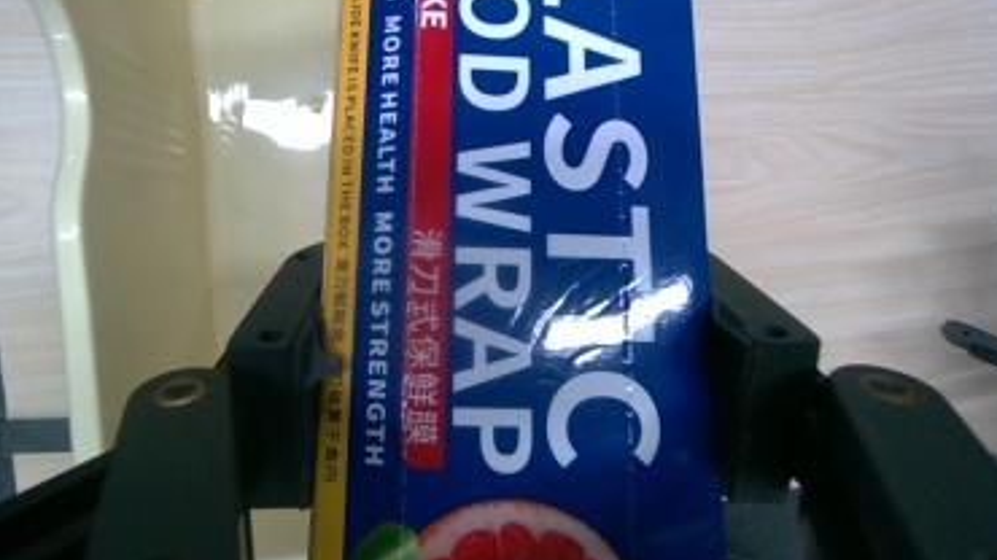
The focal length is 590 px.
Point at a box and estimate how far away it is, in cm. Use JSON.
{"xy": [516, 453], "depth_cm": 7.9}
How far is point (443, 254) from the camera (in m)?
0.085
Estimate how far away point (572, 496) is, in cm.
7.8
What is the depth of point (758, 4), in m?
0.396
